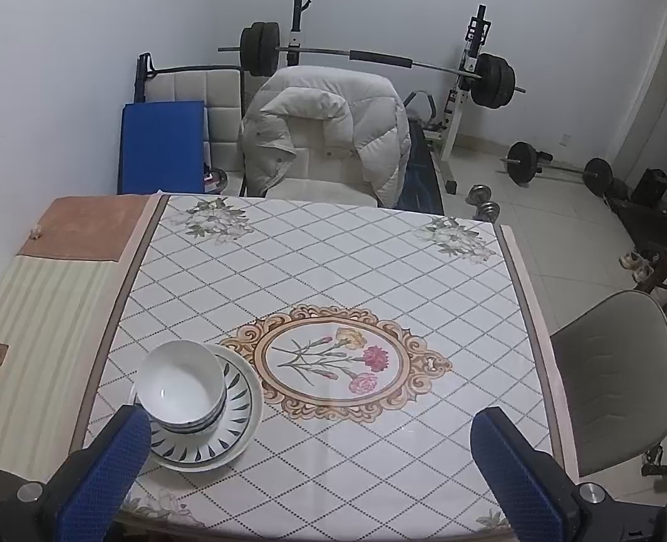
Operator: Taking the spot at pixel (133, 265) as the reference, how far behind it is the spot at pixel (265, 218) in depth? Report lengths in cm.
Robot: 12.0 centimeters
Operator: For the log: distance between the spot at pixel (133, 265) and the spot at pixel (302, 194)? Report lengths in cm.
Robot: 75.9 centimeters
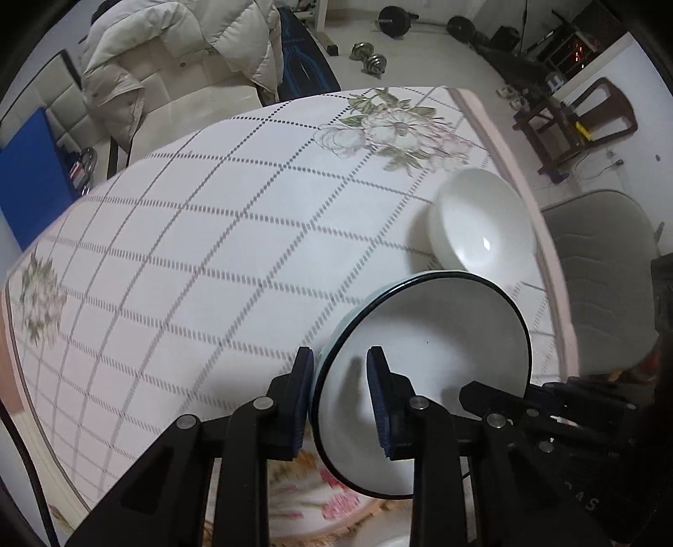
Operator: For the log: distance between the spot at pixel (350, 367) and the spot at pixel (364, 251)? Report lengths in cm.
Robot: 11.3 centimeters
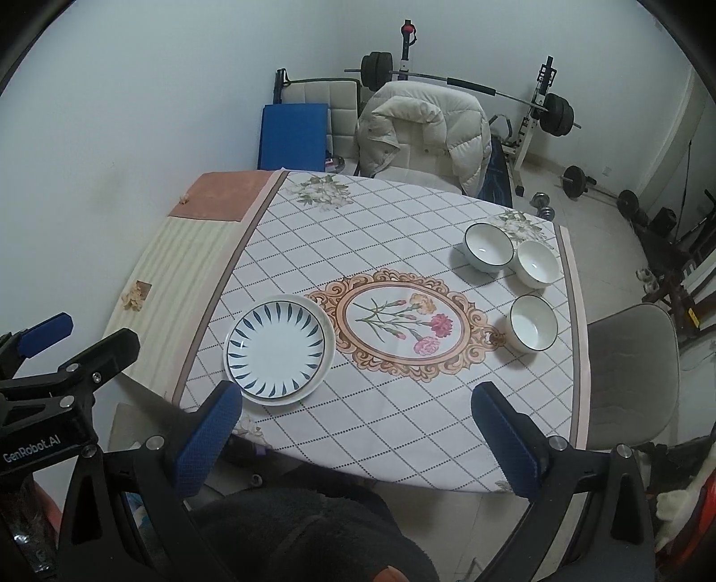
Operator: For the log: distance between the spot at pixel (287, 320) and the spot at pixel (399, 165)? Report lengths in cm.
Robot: 98.3 centimeters
